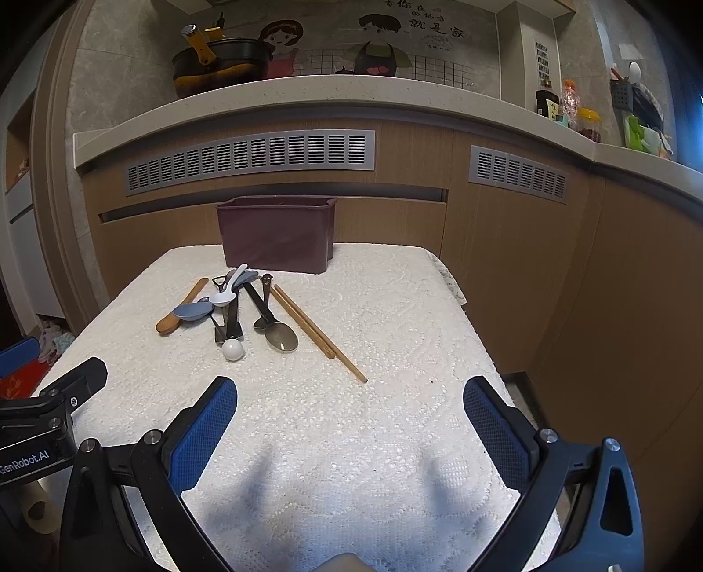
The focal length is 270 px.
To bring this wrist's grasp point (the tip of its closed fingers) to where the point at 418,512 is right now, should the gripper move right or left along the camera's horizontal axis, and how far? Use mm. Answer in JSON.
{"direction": "right", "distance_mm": 43}

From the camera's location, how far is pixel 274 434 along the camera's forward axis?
0.597 feet

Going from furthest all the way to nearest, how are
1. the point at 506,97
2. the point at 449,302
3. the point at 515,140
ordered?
the point at 506,97 > the point at 515,140 > the point at 449,302

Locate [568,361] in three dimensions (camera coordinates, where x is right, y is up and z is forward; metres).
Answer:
(0.620, -0.179, 0.564)

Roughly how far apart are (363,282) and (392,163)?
250 millimetres

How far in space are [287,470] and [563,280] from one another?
79.5 centimetres

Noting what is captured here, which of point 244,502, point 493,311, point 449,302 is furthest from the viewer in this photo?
point 493,311

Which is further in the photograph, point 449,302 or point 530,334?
point 530,334

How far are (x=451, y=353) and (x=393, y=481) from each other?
0.153 m

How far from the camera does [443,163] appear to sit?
0.460m

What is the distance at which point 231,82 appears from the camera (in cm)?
50.8

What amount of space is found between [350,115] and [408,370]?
1.457 ft

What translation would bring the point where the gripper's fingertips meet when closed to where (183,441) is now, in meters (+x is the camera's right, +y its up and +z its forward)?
(-0.052, -0.008, -0.066)

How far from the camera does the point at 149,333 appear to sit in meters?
0.269

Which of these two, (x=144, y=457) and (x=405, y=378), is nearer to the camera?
(x=144, y=457)

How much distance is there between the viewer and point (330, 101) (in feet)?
1.274

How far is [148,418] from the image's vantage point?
0.561ft

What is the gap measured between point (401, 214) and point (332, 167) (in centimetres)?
16.4

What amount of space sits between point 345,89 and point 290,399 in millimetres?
481

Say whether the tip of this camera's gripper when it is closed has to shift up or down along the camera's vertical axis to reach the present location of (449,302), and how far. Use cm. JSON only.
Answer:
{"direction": "up", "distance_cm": 3.2}

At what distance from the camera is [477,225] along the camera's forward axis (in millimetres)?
521

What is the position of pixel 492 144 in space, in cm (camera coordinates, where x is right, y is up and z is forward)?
(29.2, 31.6, 43.1)

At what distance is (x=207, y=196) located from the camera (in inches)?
19.48

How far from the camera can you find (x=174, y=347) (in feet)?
0.833

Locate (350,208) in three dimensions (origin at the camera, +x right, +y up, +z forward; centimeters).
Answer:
(0.2, 17.6, 51.0)

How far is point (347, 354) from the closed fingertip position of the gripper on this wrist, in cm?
13.5

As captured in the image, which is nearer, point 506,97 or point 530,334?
point 530,334
